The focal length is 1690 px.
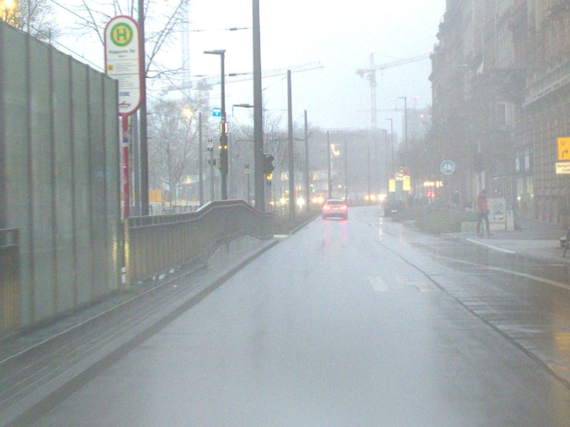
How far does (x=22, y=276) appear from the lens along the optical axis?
13.4 metres

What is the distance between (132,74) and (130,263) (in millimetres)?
3646

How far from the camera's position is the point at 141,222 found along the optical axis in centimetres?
2125

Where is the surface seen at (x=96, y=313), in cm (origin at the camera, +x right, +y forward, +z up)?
(-198, 1778, -104)

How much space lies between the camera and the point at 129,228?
2142cm

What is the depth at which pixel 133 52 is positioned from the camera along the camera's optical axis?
2363cm

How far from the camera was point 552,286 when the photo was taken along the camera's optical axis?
145ft

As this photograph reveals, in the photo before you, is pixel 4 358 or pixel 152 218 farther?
pixel 152 218

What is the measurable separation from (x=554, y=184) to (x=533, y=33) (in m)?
4.13

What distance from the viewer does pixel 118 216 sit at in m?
19.8

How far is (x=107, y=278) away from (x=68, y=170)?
1.40 m

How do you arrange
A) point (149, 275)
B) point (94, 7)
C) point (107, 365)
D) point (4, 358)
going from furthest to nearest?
point (94, 7) → point (149, 275) → point (107, 365) → point (4, 358)

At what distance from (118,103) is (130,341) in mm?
4251

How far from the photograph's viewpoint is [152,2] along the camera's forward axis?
26645mm

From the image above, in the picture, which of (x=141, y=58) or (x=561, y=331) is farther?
(x=561, y=331)

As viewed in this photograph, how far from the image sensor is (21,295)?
44.2 ft

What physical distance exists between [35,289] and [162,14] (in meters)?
13.6

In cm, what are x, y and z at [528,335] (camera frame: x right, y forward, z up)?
(662, 4562, -331)

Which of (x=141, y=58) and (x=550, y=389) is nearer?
(x=141, y=58)

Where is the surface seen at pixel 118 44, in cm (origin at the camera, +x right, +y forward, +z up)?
(-232, 2364, 234)

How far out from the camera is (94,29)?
26.6m

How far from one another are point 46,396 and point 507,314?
34.8m

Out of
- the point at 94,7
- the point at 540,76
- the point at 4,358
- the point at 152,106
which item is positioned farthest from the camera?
the point at 540,76
